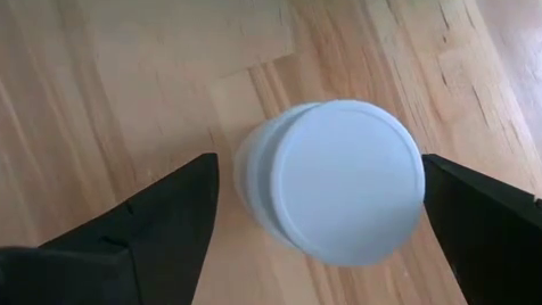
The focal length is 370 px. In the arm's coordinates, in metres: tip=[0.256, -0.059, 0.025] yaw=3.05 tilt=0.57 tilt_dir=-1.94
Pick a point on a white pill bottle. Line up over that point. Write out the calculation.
White pill bottle: pixel (334, 178)
Going straight down, the gripper lands at: (324, 169)
Offset right in the image ≈ -0.005 m (measured in the arm's xy plane; from this camera angle, the point appears right of the landing spot)
Offset up in the image ≈ -0.002 m
Image right, in the arm's axes = (cos(yaw), sin(yaw)) = (cos(3.05), sin(3.05)) = (-0.996, 0.091)
Image up, in the arm's axes = (-sin(yaw), cos(yaw)) = (-0.091, -0.996)
Move = offset right · image right + offset up · image up = -0.005 · (-0.996, 0.091) + (-0.002) · (-0.091, -0.996) = (0.005, 0.002) m
New position = tip + move = (0.256, -0.059) + (0.005, 0.002) = (0.261, -0.057) m
Distance to move = √(0.005² + 0.002²) = 0.005 m
Lined up before moving (within 0.02 m)? 0.005 < 0.02, so yes
